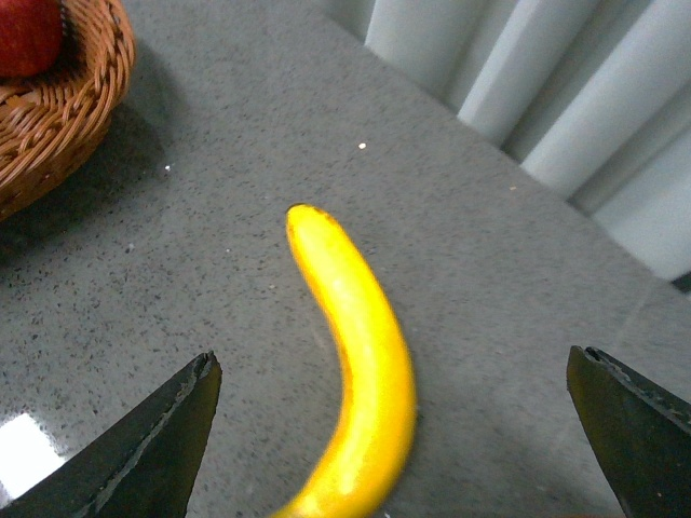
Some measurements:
### Tell me the distance between the table banana at x=363, y=356 and the surface at x=312, y=393. I need it in cm. A rough figure will do. Return JSON.
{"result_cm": 4}

### Q: distance between the surface at x=466, y=208 and the surface at x=384, y=201, in cm? A rough figure will do. Return JSON.
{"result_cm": 7}

### How far away from the viewer does the surface at x=422, y=86 sit, in cm? A rough figure will do. Return JSON.
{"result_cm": 43}

